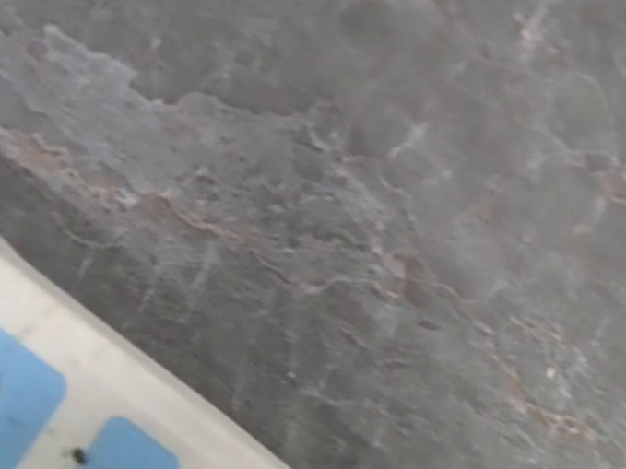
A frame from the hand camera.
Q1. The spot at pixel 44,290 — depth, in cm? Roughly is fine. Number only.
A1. 10

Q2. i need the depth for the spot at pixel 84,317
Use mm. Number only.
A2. 104

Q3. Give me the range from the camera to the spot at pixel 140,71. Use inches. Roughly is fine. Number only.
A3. 5

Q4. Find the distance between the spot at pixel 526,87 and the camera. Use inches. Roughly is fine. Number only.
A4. 7

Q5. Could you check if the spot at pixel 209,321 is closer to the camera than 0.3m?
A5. yes

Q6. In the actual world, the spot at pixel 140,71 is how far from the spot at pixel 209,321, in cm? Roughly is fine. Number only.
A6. 5

